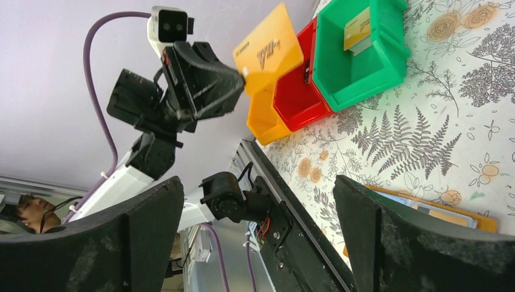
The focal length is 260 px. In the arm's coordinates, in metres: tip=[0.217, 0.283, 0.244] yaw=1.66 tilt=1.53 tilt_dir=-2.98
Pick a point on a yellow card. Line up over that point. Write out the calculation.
Yellow card: pixel (267, 55)
Spot straight below the gripper: (476, 239)
Gap right in the picture ~ -0.013 m
Gap up in the picture ~ 0.144 m
Picture right, in the arm's axes = (cos(yaw), sin(yaw)) = (cos(1.66), sin(1.66)) = (-0.089, 0.996)
Picture up, in the arm's axes = (-sin(yaw), cos(yaw)) = (-0.996, -0.089)
Move = gap right * picture right + gap up * picture up = -0.013 * (-0.089, 0.996) + 0.144 * (-0.996, -0.089) = (-0.142, -0.026) m
New position = tip + move = (0.217, 0.283) + (-0.142, -0.026) = (0.075, 0.257) m
Length of the move = sqrt((-0.142)**2 + (-0.026)**2) = 0.144 m
Lined up before moving (within 0.02 m)? 0.144 >= 0.02, so no
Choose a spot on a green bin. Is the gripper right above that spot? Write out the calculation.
Green bin: pixel (345, 71)
Spot straight below the gripper: (476, 239)
Gap right in the picture ~ -0.067 m
Gap up in the picture ~ 0.299 m
Picture right, in the arm's axes = (cos(yaw), sin(yaw)) = (cos(1.66), sin(1.66)) = (-0.089, 0.996)
Picture up, in the arm's axes = (-sin(yaw), cos(yaw)) = (-0.996, -0.089)
Move = gap right * picture right + gap up * picture up = -0.067 * (-0.089, 0.996) + 0.299 * (-0.996, -0.089) = (-0.292, -0.093) m
New position = tip + move = (0.217, 0.283) + (-0.292, -0.093) = (-0.075, 0.190) m
Length of the move = sqrt((-0.292)**2 + (-0.093)**2) = 0.306 m
Lined up (within 0.02 m)? 0.306 >= 0.02, so no
